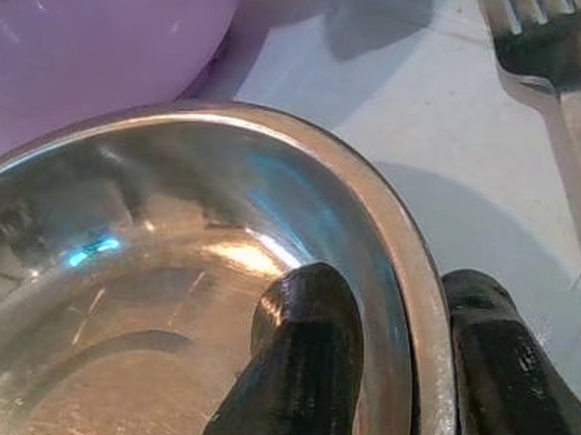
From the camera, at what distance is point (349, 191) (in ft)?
0.350

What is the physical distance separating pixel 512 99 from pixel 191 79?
9.3 cm

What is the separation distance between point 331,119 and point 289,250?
0.040 meters

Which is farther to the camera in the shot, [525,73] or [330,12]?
[330,12]

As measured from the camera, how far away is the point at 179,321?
14.3 centimetres

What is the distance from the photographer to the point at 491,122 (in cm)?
13.7

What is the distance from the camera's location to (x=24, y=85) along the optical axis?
0.149 m

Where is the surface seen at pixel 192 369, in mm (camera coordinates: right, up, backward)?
(-22, -34, -133)

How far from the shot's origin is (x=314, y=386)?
0.219 feet

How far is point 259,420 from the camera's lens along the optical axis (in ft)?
0.208

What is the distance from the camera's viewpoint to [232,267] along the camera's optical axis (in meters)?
0.146

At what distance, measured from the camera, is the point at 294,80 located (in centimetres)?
18.1

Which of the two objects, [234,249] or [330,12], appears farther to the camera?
[330,12]

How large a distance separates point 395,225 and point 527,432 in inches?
1.76

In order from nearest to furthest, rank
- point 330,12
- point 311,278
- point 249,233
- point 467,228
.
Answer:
point 311,278
point 467,228
point 249,233
point 330,12

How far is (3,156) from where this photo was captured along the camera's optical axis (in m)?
0.157

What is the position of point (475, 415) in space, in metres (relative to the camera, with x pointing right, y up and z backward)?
(0.021, -0.022, -0.064)

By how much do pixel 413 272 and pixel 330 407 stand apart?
0.030 metres

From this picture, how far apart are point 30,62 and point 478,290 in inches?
4.51

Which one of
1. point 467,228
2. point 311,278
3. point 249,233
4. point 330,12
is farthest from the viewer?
point 330,12

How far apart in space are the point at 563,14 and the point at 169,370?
120 millimetres

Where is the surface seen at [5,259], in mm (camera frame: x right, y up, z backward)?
(-73, -11, -158)
